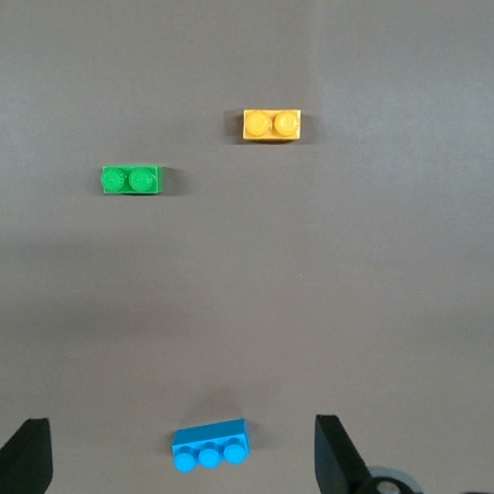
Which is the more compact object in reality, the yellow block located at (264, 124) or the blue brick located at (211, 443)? yellow block
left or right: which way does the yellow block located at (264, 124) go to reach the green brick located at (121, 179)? left
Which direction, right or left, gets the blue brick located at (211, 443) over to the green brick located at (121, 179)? left
